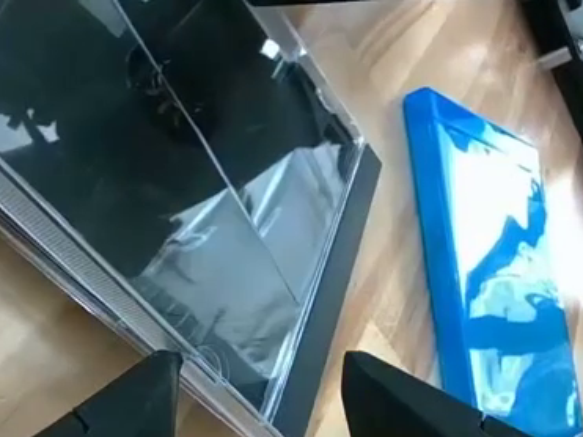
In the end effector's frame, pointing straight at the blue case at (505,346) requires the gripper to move down.
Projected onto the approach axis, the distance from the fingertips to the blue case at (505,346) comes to 129 mm.
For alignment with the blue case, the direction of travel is right.
